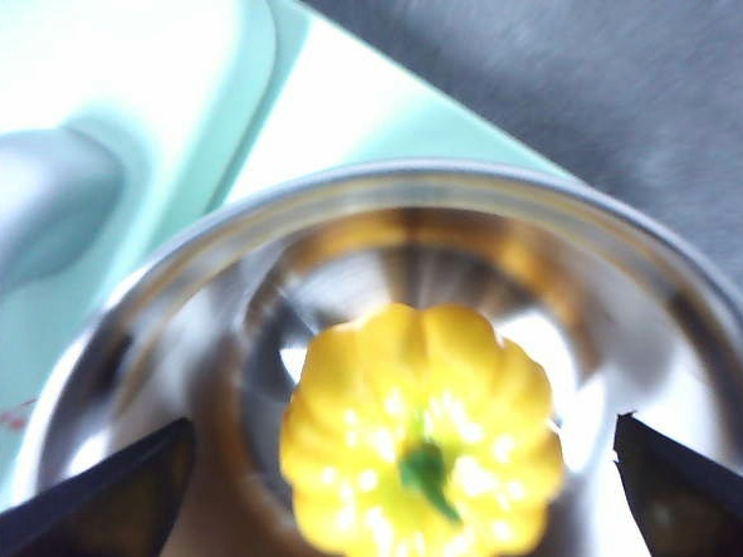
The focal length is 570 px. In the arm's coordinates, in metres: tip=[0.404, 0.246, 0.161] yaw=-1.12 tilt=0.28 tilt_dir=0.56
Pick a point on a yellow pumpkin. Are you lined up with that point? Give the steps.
Yellow pumpkin: pixel (418, 440)
Spot straight below the gripper: (409, 414)
Offset right in the image: about 0.002 m
Offset up in the image: about -0.007 m
Image right, in the arm's axes = (cos(yaw), sin(yaw)) = (cos(-1.12), sin(-1.12)) = (0.436, -0.900)
Image up, in the arm's axes = (-sin(yaw), cos(yaw)) = (0.900, 0.436)
Move = offset right * image right + offset up * image up = 0.002 * (0.436, -0.900) + (-0.007) * (0.900, 0.436) = (-0.005, -0.005) m
New position = tip + move = (0.404, 0.246) + (-0.005, -0.005) = (0.399, 0.241) m
Length of the move = sqrt((-0.005)^2 + (-0.005)^2) = 0.007 m
Lined up (within 0.02 m)? 0.007 < 0.02, so yes
